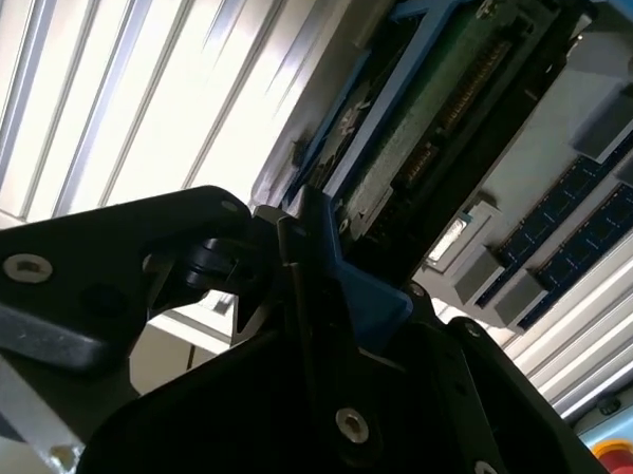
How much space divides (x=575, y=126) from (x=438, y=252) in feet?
0.34

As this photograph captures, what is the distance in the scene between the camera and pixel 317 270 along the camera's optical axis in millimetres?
100

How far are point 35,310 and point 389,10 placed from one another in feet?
0.65

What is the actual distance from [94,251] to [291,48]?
0.579 feet

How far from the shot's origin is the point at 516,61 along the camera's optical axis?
0.349 ft

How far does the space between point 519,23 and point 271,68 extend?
14.5 cm

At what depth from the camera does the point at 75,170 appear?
250 millimetres

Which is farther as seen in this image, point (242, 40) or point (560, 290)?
point (560, 290)

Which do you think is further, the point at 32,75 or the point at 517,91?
the point at 32,75

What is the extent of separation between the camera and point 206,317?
0.987 ft

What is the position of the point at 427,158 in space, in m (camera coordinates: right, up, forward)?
(0.031, 0.022, 0.117)

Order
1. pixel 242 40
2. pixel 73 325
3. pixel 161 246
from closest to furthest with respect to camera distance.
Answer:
pixel 73 325 → pixel 161 246 → pixel 242 40

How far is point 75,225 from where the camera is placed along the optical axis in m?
0.08

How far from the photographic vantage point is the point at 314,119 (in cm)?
22.8

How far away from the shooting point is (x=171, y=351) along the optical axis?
1.024 ft

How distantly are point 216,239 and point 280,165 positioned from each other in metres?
0.14

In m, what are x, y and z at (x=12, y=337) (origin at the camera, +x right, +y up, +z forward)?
(-0.045, -0.015, 0.062)

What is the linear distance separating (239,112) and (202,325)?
0.16 meters

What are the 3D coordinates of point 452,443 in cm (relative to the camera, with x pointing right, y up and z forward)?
(2.3, -3.5, 6.9)

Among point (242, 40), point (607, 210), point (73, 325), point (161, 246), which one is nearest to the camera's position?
point (73, 325)

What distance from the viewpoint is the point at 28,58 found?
0.22 m

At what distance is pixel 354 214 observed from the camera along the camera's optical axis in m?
0.13
